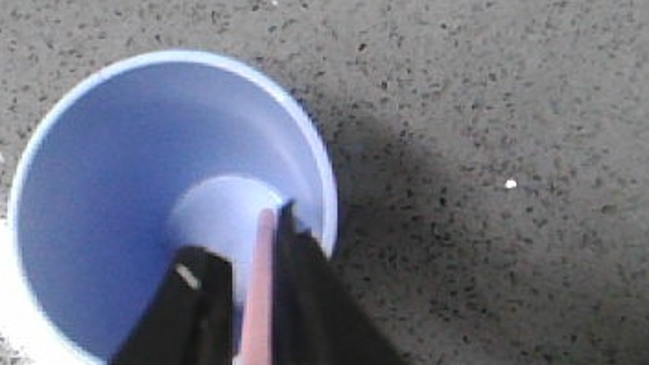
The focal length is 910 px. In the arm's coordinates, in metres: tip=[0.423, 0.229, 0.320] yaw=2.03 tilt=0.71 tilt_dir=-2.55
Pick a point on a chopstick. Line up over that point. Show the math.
Chopstick: at (257, 334)
Spot straight below the gripper: (326, 356)
Error right in the picture: about 0.002 m
Error up in the picture: about -0.003 m
Picture right, in the arm's axes = (cos(yaw), sin(yaw)) = (cos(2.03), sin(2.03)) = (-0.443, 0.896)
Picture up, in the arm's axes = (-sin(yaw), cos(yaw)) = (-0.896, -0.443)
Move = error right * picture right + error up * picture up = 0.002 * (-0.443, 0.896) + (-0.003) * (-0.896, -0.443) = (0.002, 0.003) m
Goal = tip + move = (0.423, 0.229) + (0.002, 0.003) = (0.425, 0.232) m
Length of the move = sqrt(0.002^2 + 0.003^2) = 0.004 m
Lined up already (within 0.02 m)? 0.004 < 0.02, so yes
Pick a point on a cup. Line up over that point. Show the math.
Cup: at (128, 198)
Spot straight below the gripper: (326, 356)
Error right in the picture: about -0.055 m
Error up in the picture: about 0.046 m
Picture right, in the arm's axes = (cos(yaw), sin(yaw)) = (cos(2.03), sin(2.03)) = (-0.443, 0.896)
Picture up, in the arm's axes = (-sin(yaw), cos(yaw)) = (-0.896, -0.443)
Move = error right * picture right + error up * picture up = -0.055 * (-0.443, 0.896) + 0.046 * (-0.896, -0.443) = (-0.017, -0.070) m
Goal = tip + move = (0.423, 0.229) + (-0.017, -0.070) = (0.406, 0.159) m
Length of the move = sqrt((-0.017)^2 + (-0.070)^2) = 0.072 m
Lined up already (within 0.02 m)? 0.072 >= 0.02, so no
